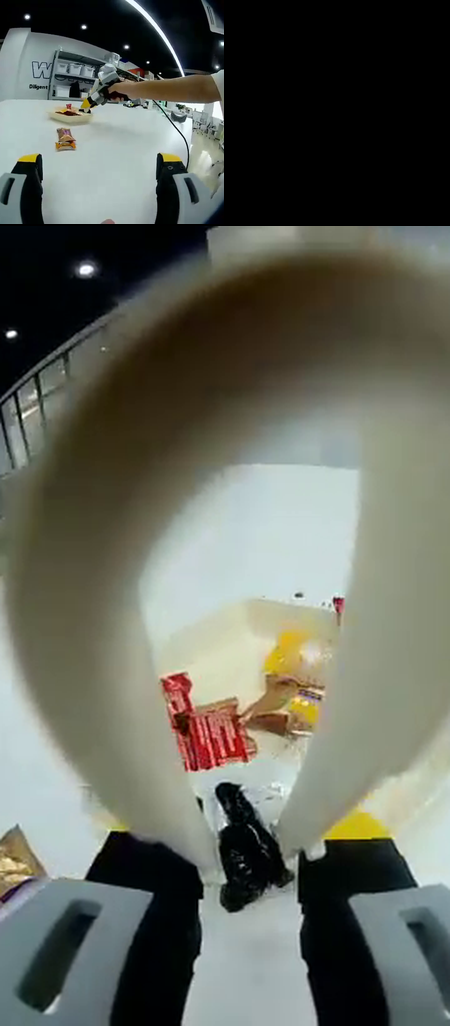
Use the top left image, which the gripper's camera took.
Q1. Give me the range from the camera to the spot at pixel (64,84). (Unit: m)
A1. about 2.484 meters

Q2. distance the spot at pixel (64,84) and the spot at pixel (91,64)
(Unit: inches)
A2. about 41.7 inches

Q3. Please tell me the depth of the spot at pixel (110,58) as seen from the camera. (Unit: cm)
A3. about 264.6 centimeters

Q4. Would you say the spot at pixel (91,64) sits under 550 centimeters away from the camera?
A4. yes

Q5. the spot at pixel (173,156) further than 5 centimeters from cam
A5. yes

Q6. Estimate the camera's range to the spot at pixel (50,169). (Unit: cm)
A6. about 12.1 centimeters

